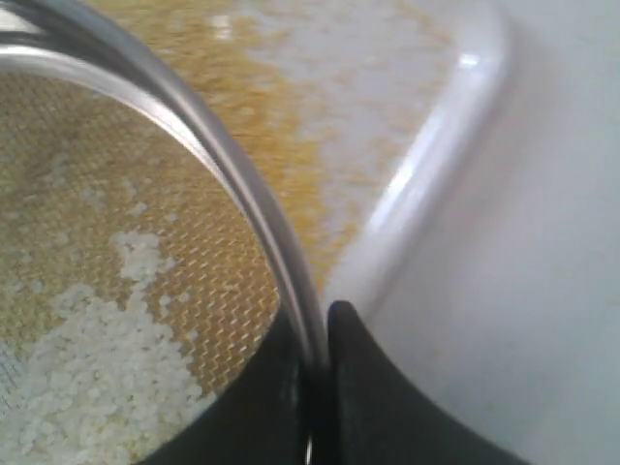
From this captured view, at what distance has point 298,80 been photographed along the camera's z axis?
7.57 inches

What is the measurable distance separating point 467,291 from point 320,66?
0.356 ft

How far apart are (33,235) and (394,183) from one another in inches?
5.02

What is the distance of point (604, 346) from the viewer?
192mm

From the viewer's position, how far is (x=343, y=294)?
0.636 feet

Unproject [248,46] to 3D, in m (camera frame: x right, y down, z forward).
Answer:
(-0.024, -0.066, 0.193)

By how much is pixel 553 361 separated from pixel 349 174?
0.365 feet

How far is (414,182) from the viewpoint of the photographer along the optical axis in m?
0.191

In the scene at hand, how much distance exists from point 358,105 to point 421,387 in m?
0.119

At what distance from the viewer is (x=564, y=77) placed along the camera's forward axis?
0.187 meters

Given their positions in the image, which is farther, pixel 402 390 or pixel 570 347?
pixel 570 347

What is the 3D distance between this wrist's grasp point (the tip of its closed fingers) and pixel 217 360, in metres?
0.033

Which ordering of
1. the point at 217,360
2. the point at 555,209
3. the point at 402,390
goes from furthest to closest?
the point at 555,209, the point at 217,360, the point at 402,390

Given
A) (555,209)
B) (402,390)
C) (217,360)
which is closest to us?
(402,390)

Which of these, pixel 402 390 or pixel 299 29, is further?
pixel 299 29

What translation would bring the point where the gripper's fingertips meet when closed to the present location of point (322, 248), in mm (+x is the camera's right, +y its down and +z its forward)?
(4, -19, 73)

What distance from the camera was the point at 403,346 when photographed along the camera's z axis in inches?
7.79

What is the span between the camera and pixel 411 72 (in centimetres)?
19.0

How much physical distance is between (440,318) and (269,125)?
0.343 feet

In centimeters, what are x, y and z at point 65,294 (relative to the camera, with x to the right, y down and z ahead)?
(-7.2, 2.4, 14.3)

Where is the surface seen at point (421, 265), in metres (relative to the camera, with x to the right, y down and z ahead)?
(0.046, 0.022, 0.195)

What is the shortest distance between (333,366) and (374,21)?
147 mm

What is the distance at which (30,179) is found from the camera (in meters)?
0.145

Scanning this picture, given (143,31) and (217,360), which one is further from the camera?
(143,31)

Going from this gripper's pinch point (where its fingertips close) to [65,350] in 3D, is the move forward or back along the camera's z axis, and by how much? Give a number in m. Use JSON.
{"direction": "forward", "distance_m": 0.020}

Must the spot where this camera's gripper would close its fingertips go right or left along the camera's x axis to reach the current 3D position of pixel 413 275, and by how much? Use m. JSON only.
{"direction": "right", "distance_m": 0.041}

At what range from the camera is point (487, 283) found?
0.636 feet
